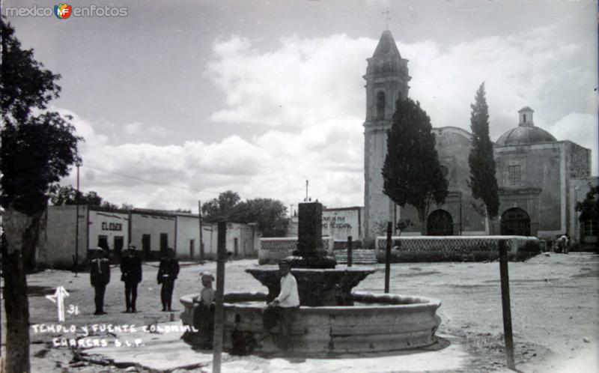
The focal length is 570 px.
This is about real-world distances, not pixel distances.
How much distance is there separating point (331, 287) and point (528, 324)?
4.17 m

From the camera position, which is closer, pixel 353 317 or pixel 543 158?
pixel 353 317

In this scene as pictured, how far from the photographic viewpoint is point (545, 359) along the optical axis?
317 inches

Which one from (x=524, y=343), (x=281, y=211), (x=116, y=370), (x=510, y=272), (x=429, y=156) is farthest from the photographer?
(x=281, y=211)

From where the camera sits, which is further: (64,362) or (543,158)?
(543,158)

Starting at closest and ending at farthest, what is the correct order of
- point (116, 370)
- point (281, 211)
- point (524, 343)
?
point (116, 370), point (524, 343), point (281, 211)

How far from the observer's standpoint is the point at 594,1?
7211 mm

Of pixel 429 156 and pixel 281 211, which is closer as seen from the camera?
pixel 429 156

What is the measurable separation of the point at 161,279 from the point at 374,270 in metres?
5.45

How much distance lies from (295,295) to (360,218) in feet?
134

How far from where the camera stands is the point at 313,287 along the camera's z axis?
9.31m

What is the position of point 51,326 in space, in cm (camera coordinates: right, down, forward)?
(-442, 249, 1023)

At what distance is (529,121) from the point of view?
38500 mm

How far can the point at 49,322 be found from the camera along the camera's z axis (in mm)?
11234

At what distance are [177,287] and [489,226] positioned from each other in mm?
21515

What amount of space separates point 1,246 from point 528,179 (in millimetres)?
32924

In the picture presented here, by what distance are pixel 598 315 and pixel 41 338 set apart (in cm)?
1009

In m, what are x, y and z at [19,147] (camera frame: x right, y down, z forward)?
(-4.92, -0.68, 10.11)

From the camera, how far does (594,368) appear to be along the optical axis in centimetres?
743

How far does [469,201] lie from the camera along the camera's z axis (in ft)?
117

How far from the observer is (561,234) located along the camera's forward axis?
3300 centimetres

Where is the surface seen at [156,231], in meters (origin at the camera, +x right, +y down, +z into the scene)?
(-9.46, 2.94, 37.88)

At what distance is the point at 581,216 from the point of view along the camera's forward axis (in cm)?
3027
